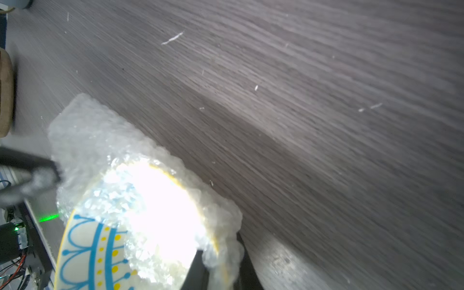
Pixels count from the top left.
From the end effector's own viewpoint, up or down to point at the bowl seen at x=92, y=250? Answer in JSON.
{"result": "down"}
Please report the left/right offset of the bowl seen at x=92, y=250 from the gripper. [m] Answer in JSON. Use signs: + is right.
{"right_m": -0.099}
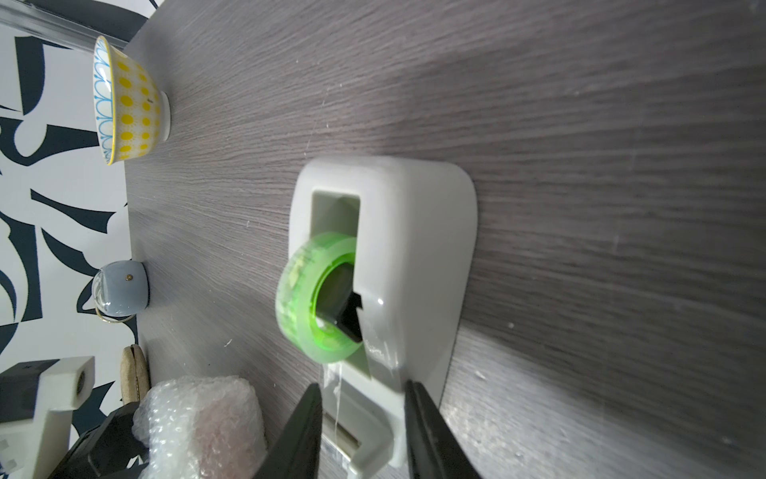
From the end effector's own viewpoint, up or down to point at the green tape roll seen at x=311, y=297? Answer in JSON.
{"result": "up"}
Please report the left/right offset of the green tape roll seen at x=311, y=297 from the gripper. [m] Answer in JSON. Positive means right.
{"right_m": -0.021}
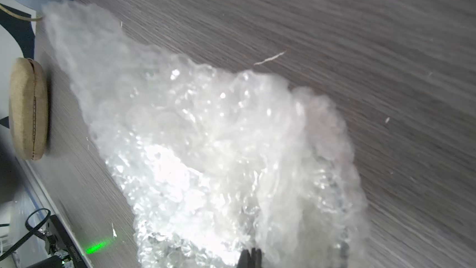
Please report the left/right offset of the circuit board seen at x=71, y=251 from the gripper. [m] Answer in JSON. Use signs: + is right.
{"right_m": -0.317}
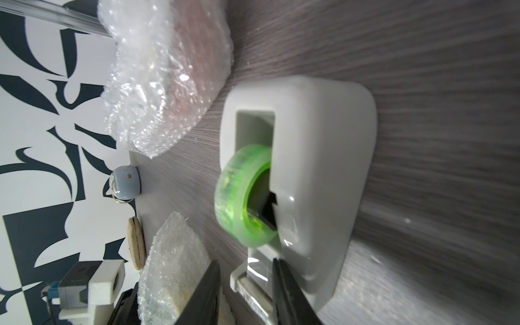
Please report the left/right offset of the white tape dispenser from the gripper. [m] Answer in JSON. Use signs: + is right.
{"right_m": 0.023}
